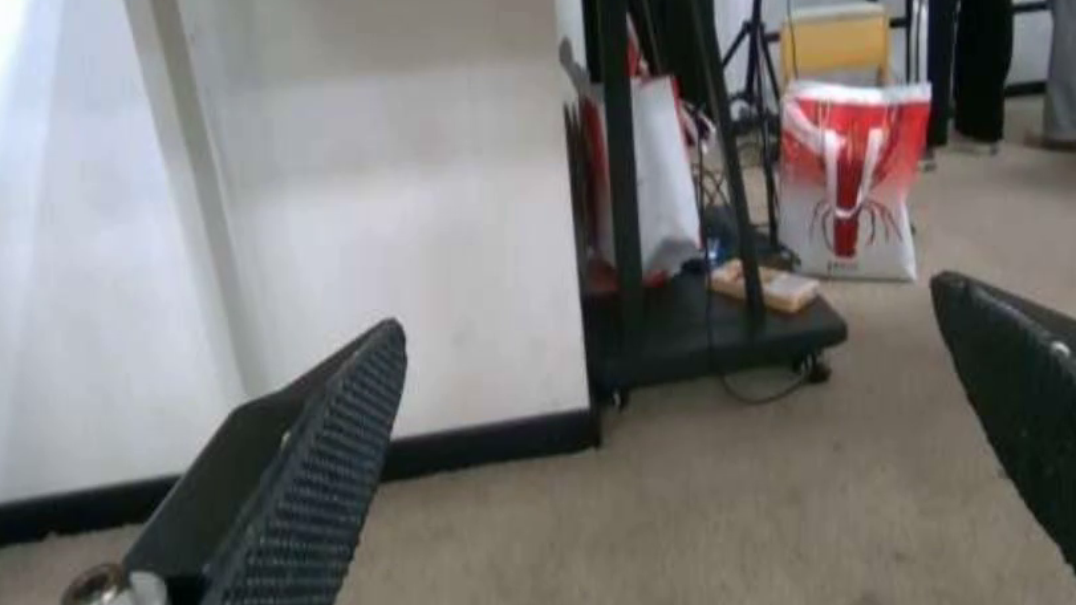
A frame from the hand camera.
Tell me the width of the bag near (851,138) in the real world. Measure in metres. 0.26 m
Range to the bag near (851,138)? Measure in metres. 1.33 m
